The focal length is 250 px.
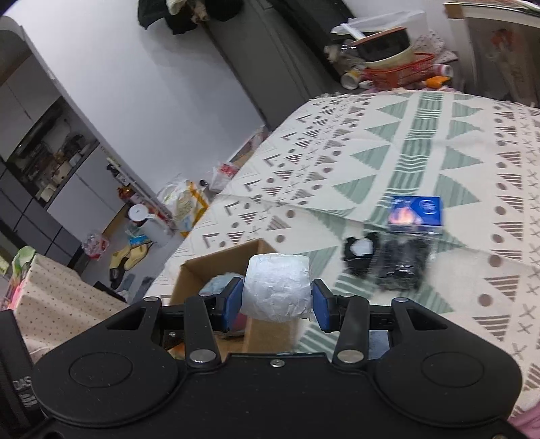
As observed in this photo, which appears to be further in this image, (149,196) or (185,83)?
(149,196)

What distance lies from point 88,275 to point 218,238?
2.322 meters

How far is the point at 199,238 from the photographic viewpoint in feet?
1.770

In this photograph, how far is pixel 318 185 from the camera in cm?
46.0

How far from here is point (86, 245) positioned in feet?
6.124

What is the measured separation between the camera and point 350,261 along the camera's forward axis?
0.305 metres

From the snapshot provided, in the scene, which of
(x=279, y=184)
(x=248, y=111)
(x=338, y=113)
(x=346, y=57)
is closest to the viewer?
(x=279, y=184)

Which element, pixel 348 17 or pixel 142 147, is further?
pixel 142 147

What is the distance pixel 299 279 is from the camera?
0.127 metres

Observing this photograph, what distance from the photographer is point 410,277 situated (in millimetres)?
236

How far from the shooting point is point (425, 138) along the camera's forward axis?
381mm

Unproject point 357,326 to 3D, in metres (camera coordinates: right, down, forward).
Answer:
(0.025, 0.032, 0.071)

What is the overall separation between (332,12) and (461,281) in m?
0.927

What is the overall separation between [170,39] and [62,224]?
1905mm

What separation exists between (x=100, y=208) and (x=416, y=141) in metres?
2.568

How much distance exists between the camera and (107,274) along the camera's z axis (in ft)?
5.587

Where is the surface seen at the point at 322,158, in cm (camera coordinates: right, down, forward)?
(9.2, -13.2, 50.1)
